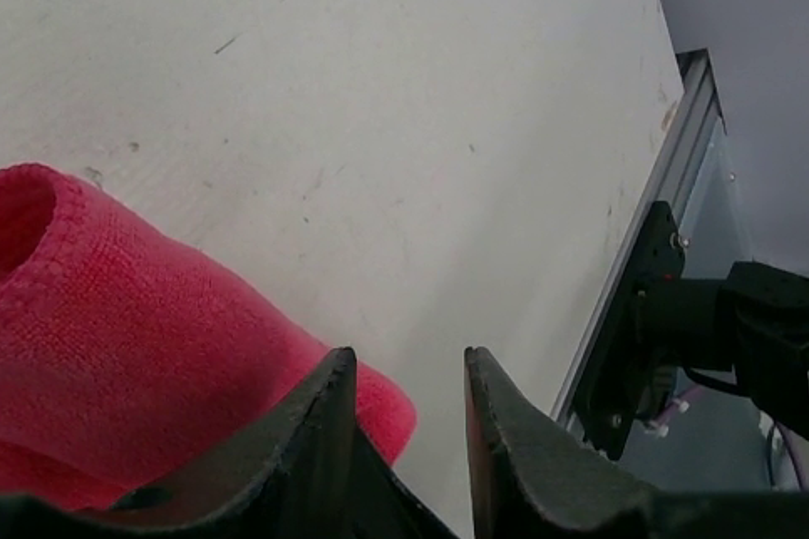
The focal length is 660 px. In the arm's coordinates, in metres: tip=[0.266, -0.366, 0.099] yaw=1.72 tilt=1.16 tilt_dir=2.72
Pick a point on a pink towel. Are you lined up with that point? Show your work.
Pink towel: at (81, 350)
Where the gripper would land if it went straight down: (295, 341)
Offset right in the picture ≈ -0.056 m
Offset up in the picture ≈ 0.003 m
Picture right, in the arm's axes = (cos(yaw), sin(yaw)) = (cos(1.72), sin(1.72)) = (-0.149, 0.989)
Picture up, in the arm's axes = (-sin(yaw), cos(yaw)) = (-0.989, -0.149)
Move = offset right · picture right + offset up · picture up = -0.056 · (-0.149, 0.989) + 0.003 · (-0.989, -0.149) = (0.005, -0.056) m
New position = tip + move = (0.266, -0.366) + (0.005, -0.056) = (0.271, -0.422) m
Length of the move = √(0.005² + (-0.056)²) = 0.056 m
Lined up (within 0.02 m)? 0.056 ≥ 0.02, so no
